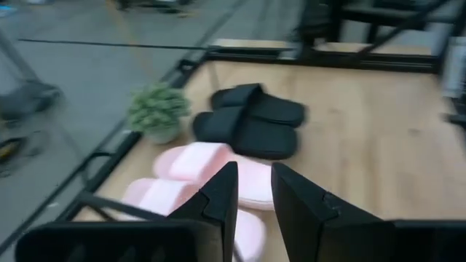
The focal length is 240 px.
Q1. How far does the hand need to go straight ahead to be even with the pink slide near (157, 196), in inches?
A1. approximately 8 in

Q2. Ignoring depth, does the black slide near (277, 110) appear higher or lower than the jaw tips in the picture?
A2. higher

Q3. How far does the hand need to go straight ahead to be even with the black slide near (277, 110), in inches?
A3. approximately 16 in

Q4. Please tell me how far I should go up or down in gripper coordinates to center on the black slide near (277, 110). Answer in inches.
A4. 3 in down

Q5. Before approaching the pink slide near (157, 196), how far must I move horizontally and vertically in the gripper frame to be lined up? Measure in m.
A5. 0.13 m to the left, then 0.16 m down

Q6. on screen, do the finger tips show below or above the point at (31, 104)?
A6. below

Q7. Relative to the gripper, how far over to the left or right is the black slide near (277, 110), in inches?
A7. 3 in to the right

